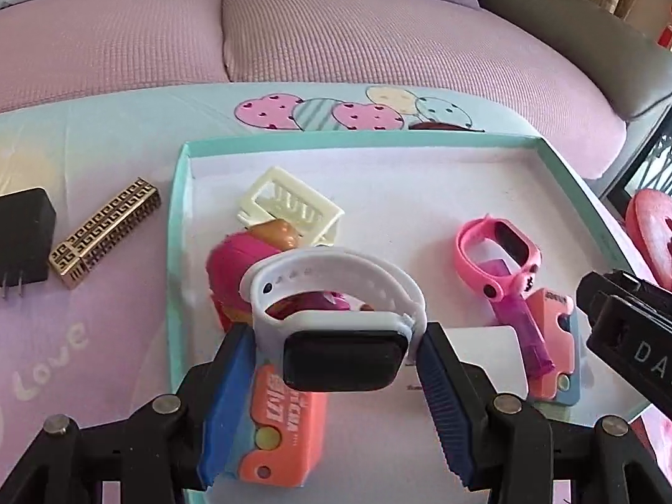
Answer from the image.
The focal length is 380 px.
Is the pixel column number of the black plug adapter lower than that of the image's centre column?
=> Yes
To move the view from the black plug adapter over to the pink watch, should the camera pan right or left?
=> Right
To find the pink watch in a copy of this photo flipped top-to-bottom, should you look on the left or right?
=> Right
Sorting the pink watch and the white smartwatch by pixel row counted from the top, largest first, which ends up first in the list: the pink watch or the white smartwatch?
=> The white smartwatch
If the only one of the white smartwatch and the pink watch left unmoved is the one nearest the lens, is the white smartwatch left unmoved?
=> Yes
Viewing this photo on a small screen that starts at the top and scrolls down, which of the pink watch or the white smartwatch comes into view first?
=> The pink watch
